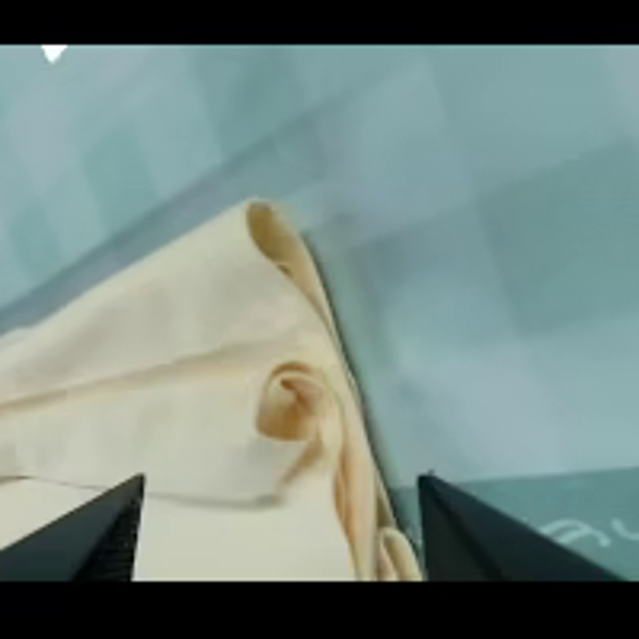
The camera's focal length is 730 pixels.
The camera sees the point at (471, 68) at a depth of 18.8 centimetres.
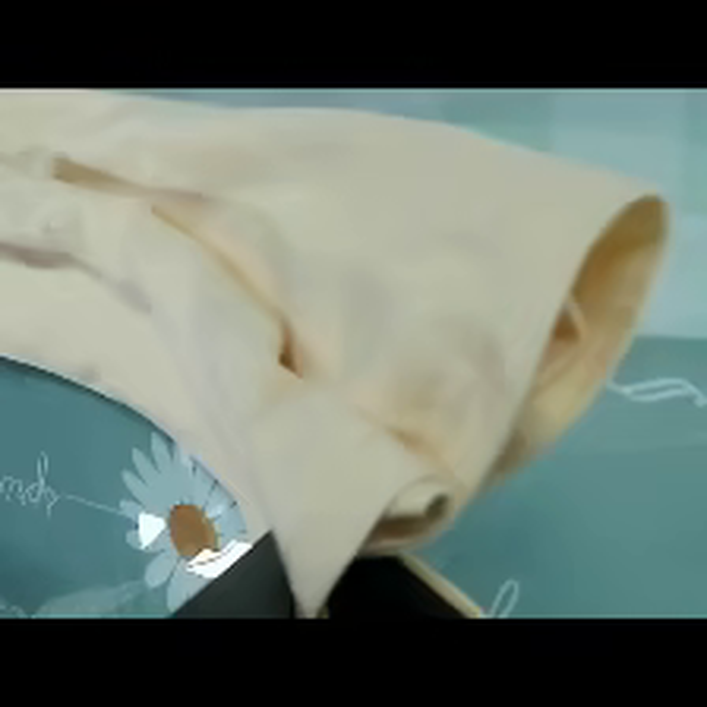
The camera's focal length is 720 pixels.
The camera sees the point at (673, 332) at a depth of 24.6 centimetres.
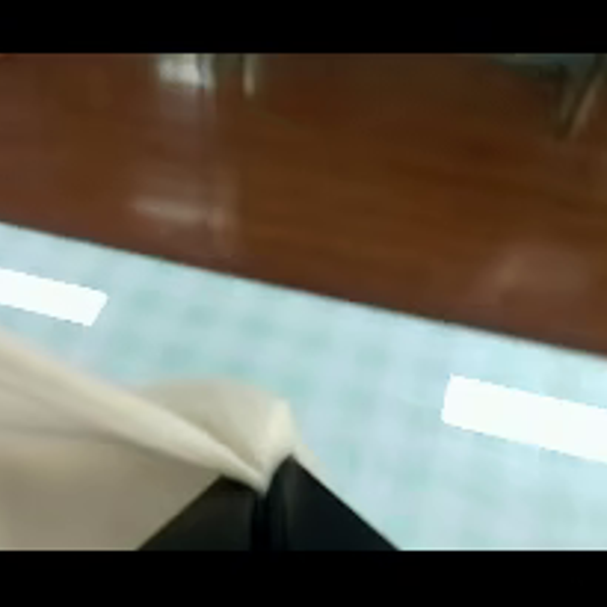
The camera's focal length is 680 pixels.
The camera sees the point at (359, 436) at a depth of 78.3 centimetres.
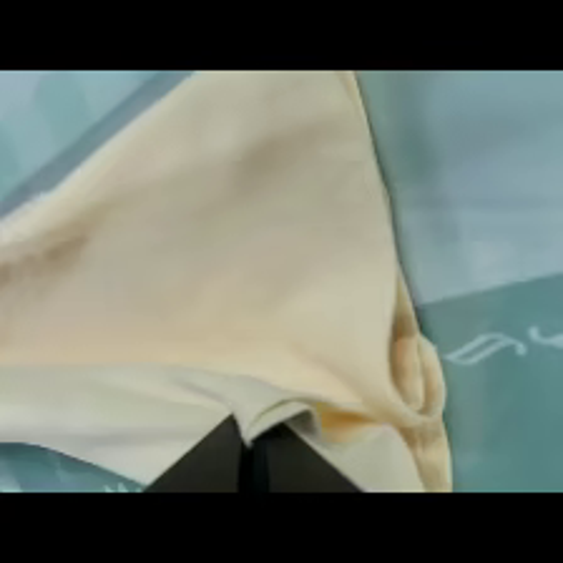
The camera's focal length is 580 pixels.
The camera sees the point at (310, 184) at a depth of 21.9 centimetres.
